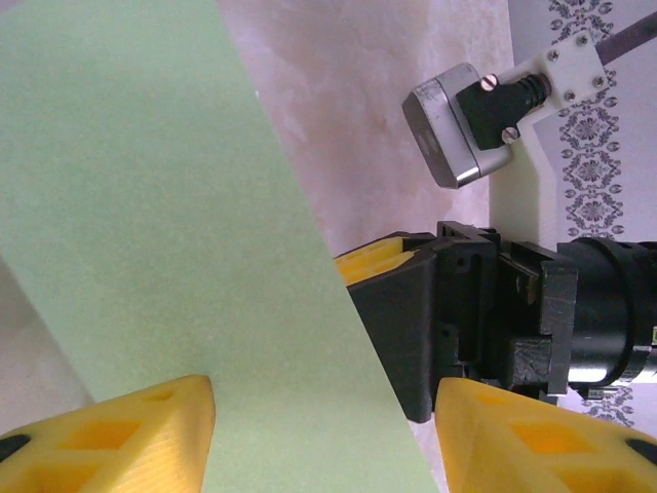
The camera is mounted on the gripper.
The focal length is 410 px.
How far from the camera would you say the point at (569, 111) is (mm)? 574 mm
Which is the more distant of the point at (554, 393) and the point at (236, 397)? the point at (554, 393)
What distance is there between the point at (239, 461) and the point at (48, 334) (mm)? 67 mm
From the camera, how far is the point at (319, 84) (mm)? 215 mm
How much distance separates the camera from the point at (48, 334) (mm)? 115 mm
Along the viewing direction, how far away is the point at (239, 461) (mm)? 100 mm
From where this photo was taken, how far away is the point at (307, 391) (mm)? 97 mm
